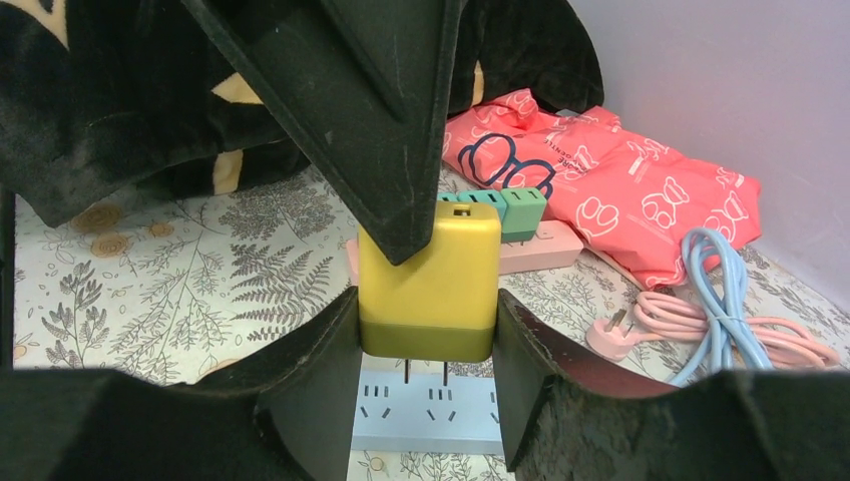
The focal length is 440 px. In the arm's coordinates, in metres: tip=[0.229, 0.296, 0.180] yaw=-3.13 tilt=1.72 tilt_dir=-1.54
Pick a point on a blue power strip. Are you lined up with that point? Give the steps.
Blue power strip: pixel (420, 416)
Where the gripper would land if it went straight down: (426, 298)
Gap right in the image: about 0.019 m
Gap up in the image: about 0.033 m, after correcting for the viewing angle (in raw pixels, the point is below the landing spot)
Image right, in the arm's axes = (cos(yaw), sin(yaw)) = (cos(-3.13), sin(-3.13)) = (-1.000, -0.012)
Image up, in the arm's axes = (-sin(yaw), cos(yaw)) = (0.012, -1.000)
Move = gap right * image right + gap up * image up = 0.019 * (-1.000, -0.012) + 0.033 * (0.012, -1.000) = (-0.019, -0.033) m
New position = tip + move = (0.229, 0.296) + (-0.019, -0.033) = (0.210, 0.263) m
Distance to move = sqrt((-0.019)^2 + (-0.033)^2) = 0.038 m
Lined up (within 0.02 m)? 0.038 >= 0.02, so no
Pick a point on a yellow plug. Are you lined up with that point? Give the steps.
Yellow plug: pixel (429, 296)
Where the gripper would land if it went straight down: (426, 298)
Gap right in the image: about -0.002 m
Gap up in the image: about -0.018 m
Image right, in the arm's axes = (cos(yaw), sin(yaw)) = (cos(-3.13), sin(-3.13)) = (-1.000, -0.012)
Image up, in the arm's axes = (-sin(yaw), cos(yaw)) = (0.012, -1.000)
Move = gap right * image right + gap up * image up = -0.002 * (-1.000, -0.012) + (-0.018) * (0.012, -1.000) = (0.002, 0.018) m
New position = tip + move = (0.229, 0.296) + (0.002, 0.018) = (0.231, 0.314) m
Distance to move = sqrt(0.002^2 + 0.018^2) = 0.018 m
Lined up (within 0.02 m)? 0.018 < 0.02, so yes
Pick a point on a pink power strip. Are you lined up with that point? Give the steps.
Pink power strip: pixel (553, 248)
Where the gripper would land if it went straight down: (426, 298)
Gap right in the image: about 0.146 m
Gap up in the image: about 0.210 m
Image right, in the arm's axes = (cos(yaw), sin(yaw)) = (cos(-3.13), sin(-3.13)) = (-1.000, -0.012)
Image up, in the arm's axes = (-sin(yaw), cos(yaw)) = (0.012, -1.000)
Move = gap right * image right + gap up * image up = 0.146 * (-1.000, -0.012) + 0.210 * (0.012, -1.000) = (-0.143, -0.212) m
New position = tip + move = (0.229, 0.296) + (-0.143, -0.212) = (0.086, 0.084) m
Distance to move = sqrt((-0.143)^2 + (-0.212)^2) = 0.256 m
Lined up (within 0.02 m)? 0.256 >= 0.02, so no
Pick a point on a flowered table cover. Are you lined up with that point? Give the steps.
Flowered table cover: pixel (145, 298)
Where the gripper would land if it went straight down: (426, 298)
Gap right in the image: about -0.191 m
Gap up in the image: about 0.120 m
Image right, in the arm's axes = (cos(yaw), sin(yaw)) = (cos(-3.13), sin(-3.13)) = (-1.000, -0.012)
Image up, in the arm's axes = (-sin(yaw), cos(yaw)) = (0.012, -1.000)
Move = gap right * image right + gap up * image up = -0.191 * (-1.000, -0.012) + 0.120 * (0.012, -1.000) = (0.192, -0.118) m
New position = tip + move = (0.229, 0.296) + (0.192, -0.118) = (0.421, 0.178) m
Distance to move = sqrt(0.192^2 + (-0.118)^2) = 0.225 m
Lined up (within 0.02 m)? 0.225 >= 0.02, so no
